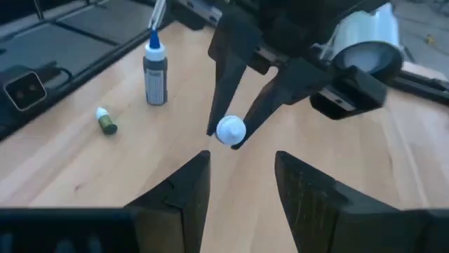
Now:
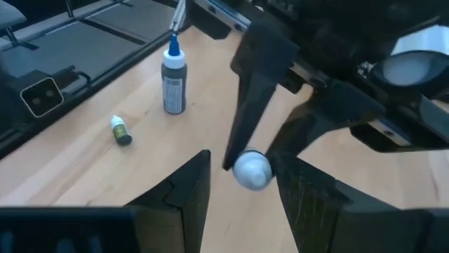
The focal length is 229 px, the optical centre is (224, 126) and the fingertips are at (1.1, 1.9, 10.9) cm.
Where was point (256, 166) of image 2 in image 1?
[233, 124]
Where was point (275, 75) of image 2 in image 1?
[245, 58]
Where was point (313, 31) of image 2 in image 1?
[272, 19]
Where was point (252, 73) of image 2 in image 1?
[226, 56]
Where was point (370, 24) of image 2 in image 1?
[312, 13]
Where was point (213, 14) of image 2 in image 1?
[191, 8]
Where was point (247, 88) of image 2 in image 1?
[223, 69]
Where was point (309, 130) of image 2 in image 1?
[273, 100]
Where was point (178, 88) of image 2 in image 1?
[160, 80]
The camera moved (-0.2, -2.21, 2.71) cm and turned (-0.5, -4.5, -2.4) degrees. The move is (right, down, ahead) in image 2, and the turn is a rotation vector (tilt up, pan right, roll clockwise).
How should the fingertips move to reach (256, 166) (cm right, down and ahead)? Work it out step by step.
Match in image 1: (233, 124)
Lens distortion: small
Corrected for the turn = (233, 124) rotated by (0.5, 4.5, 2.4) degrees = (251, 123)
Parallax in y = 123 − 166 = -43 px
Pixels from centre = 123 − 126 = -3 px
Depth = (focal length × move down − pixels from centre × move ahead) / parallax = (229 × (-2.21) − (-3) × 2.71) / (-43) = (-506.09 − (-8.13)) / (-43) = -497.96 / (-43) = 11.6 cm
Right of the camera = (x − centre x) × depth / focal length = (256 − 224) × 11.6 / 229 = 1.6 cm
Down from the camera = (y − centre y) × depth / focal length = (166 − 126) × 11.6 / 229 = 2.0 cm
Offset = (right, down, depth) − fingertips = (1.6, 2.0, 11.6) − (1.1, 1.9, 10.9) = (0.5, 0.1, 0.7) cm
Between the fingers? maybe
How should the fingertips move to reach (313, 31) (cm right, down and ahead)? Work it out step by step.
Match in image 1: (272, 19)
Lens distortion: small
Corrected for the turn = (272, 19) rotated by (0.5, 4.5, 2.4) degrees = (296, 17)
Parallax in x = 296 − 313 = -17 px
Pixels from centre = 296 − 224 = 72 px
Depth = (focal length × move right − pixels from centre × move ahead) / parallax = (229 × (-0.2) − 72 × 2.71) / (-17) = (-45.8 − 195.12) / (-17) = -240.92 / (-17) = 14.2 cm
Right of the camera = (x − centre x) × depth / focal length = (313 − 224) × 14.2 / 229 = 5.5 cm
Down from the camera = (y − centre y) × depth / focal length = (31 − 126) × 14.2 / 229 = -5.9 cm
Offset = (right, down, depth) − fingertips = (5.5, -5.9, 14.2) − (1.1, 1.9, 10.9) = (4.4, -7.8, 3.3) cm
Between the fingers? no
